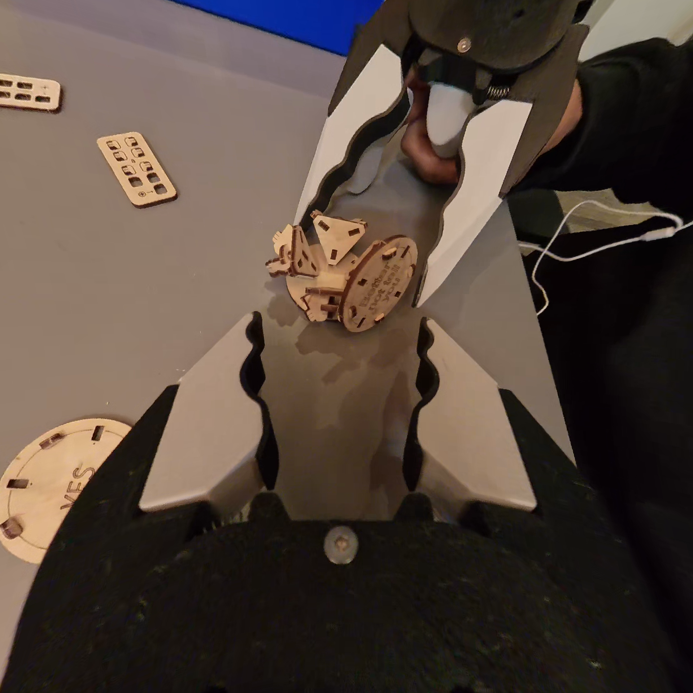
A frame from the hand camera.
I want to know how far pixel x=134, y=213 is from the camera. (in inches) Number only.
6.6

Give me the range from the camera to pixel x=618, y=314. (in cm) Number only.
20.3

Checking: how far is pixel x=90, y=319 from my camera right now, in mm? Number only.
142

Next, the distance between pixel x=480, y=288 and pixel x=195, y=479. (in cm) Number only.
21.5

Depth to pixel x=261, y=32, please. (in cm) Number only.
25.2

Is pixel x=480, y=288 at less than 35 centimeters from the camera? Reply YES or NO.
YES

